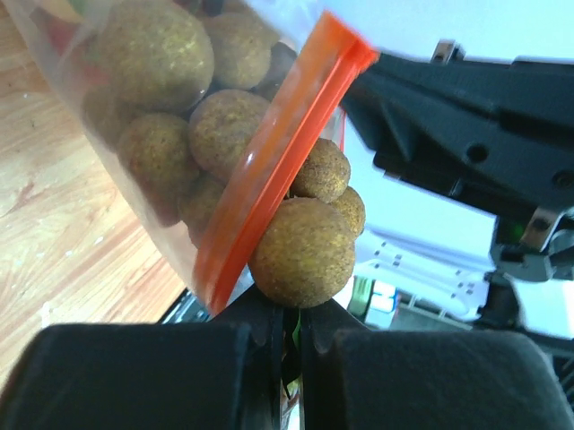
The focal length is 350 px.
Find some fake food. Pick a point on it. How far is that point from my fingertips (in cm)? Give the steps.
Where the fingertips would meet: at (290, 261), depth ≈ 14.9 cm
Fake food: at (300, 252), depth ≈ 8.3 cm
Forward = object depth − fingertip depth = 8.3 − 14.9 = -6.6 cm
Right of the fingertips ≈ 0.3 cm
Down from the fingertips ≈ -1.0 cm
Distance = √(forward² + right² + down²) = √((-6.6)² + 0.3² + (-1.0)²) = 6.7 cm
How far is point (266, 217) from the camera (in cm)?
8.7
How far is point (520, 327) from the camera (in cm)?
43.7
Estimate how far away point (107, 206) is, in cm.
28.5
